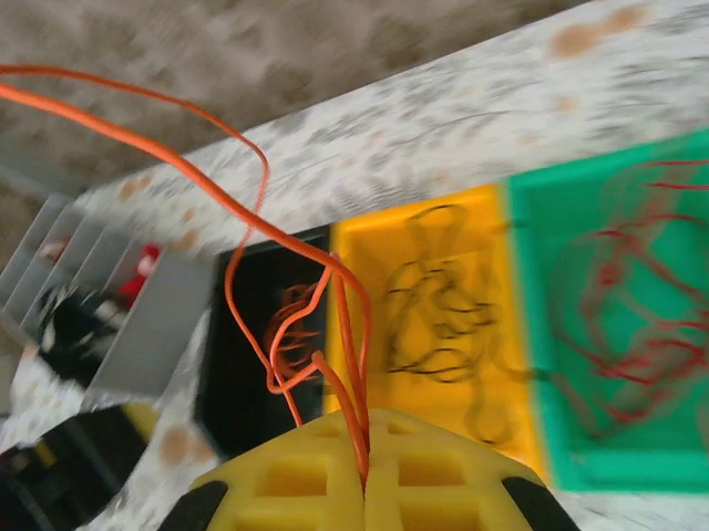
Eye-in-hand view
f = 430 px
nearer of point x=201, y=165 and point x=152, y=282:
Point x=152, y=282
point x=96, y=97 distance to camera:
565 millimetres
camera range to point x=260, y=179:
512 millimetres
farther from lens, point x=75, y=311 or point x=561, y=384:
Point x=75, y=311
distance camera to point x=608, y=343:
276 millimetres
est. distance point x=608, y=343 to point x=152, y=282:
385 millimetres
